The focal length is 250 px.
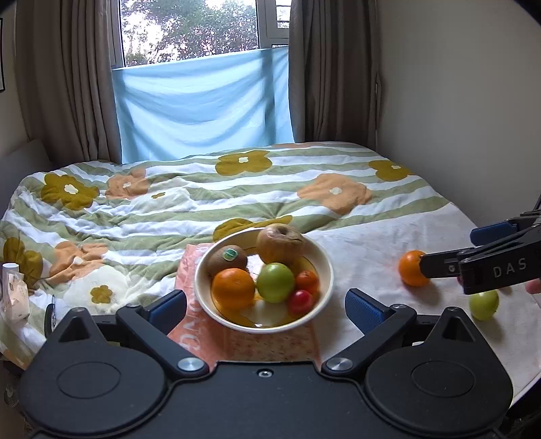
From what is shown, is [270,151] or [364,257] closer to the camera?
[364,257]

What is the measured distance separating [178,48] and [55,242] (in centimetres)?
127.4

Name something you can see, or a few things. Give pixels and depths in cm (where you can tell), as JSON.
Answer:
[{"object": "bowl", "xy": [324, 266], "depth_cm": 36.6}, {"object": "small green fruit", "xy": [484, 305]}]

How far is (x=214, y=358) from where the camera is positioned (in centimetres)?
28.2

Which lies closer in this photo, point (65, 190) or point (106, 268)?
point (106, 268)

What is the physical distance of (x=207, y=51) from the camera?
1207mm

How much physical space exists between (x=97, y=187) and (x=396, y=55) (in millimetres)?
1757

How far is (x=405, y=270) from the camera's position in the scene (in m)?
0.343

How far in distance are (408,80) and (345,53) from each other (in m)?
0.421

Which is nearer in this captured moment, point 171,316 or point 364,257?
point 171,316

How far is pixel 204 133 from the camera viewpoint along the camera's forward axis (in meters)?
1.484

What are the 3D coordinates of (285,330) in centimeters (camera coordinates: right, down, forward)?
(2.3, 11.1, 27.8)

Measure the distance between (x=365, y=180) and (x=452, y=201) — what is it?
0.473 meters

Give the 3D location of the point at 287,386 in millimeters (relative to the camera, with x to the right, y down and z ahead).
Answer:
(5, 38, 55)

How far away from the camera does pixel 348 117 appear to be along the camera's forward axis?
4.717 feet

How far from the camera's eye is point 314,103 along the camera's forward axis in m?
1.385

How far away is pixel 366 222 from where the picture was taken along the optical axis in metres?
0.813

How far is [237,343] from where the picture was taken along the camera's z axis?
0.980 feet
